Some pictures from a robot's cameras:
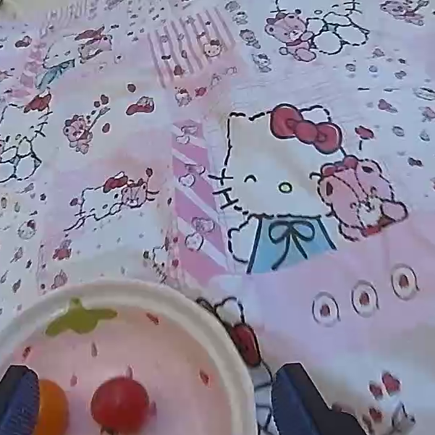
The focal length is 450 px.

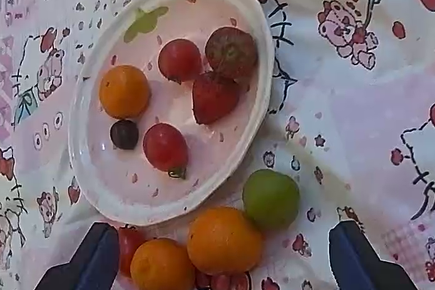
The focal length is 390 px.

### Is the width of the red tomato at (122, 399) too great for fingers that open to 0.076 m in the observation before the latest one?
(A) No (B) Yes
A

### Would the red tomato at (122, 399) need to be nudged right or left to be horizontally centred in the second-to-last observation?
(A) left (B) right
B

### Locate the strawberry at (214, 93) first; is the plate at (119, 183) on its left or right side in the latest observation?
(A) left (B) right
A

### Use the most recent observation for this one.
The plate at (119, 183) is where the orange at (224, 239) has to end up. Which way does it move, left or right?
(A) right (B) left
B

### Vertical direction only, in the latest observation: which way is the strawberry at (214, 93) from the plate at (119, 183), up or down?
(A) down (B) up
B

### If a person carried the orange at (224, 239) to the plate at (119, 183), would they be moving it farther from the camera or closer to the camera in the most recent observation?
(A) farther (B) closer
A

